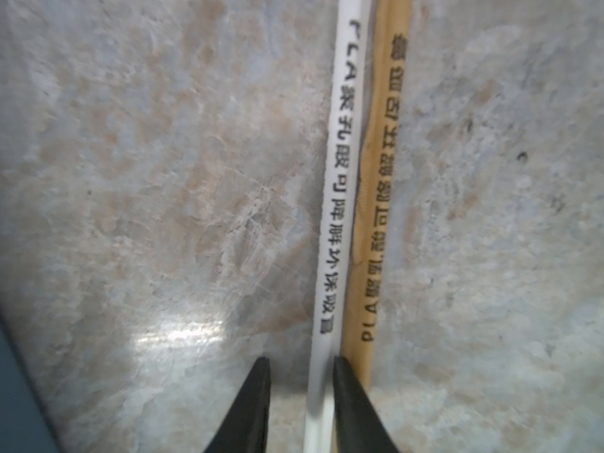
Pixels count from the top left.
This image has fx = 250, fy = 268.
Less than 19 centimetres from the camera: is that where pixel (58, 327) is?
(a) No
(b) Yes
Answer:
b
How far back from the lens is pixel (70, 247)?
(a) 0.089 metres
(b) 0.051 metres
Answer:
a
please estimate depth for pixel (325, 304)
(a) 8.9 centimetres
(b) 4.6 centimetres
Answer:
a
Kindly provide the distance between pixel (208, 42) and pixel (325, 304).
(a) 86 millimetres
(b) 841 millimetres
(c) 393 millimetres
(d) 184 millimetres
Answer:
a
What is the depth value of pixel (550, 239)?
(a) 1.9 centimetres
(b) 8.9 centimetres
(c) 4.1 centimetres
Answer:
b
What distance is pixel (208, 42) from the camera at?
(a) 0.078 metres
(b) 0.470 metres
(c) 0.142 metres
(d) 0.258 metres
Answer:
a
